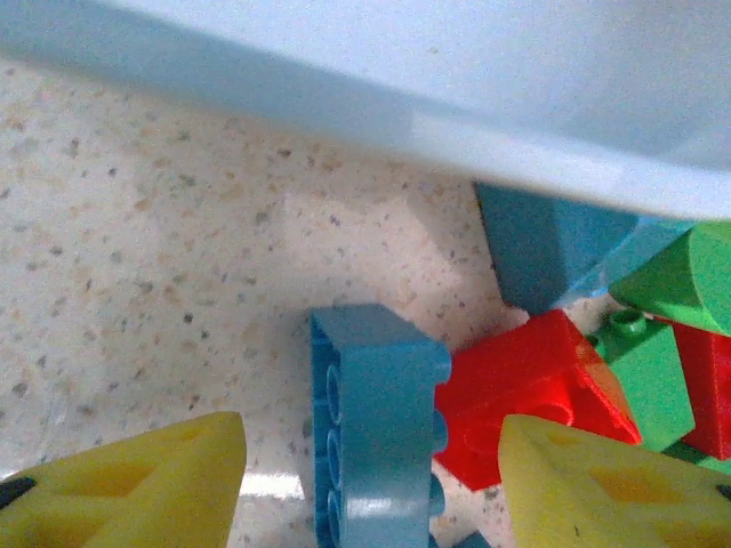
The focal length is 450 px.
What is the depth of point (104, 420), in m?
0.100
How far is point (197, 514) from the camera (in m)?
0.071
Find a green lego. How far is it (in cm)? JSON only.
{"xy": [637, 347], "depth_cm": 12.4}
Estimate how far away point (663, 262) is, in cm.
11.1
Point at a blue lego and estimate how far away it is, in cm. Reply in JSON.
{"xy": [379, 428], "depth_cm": 8.6}
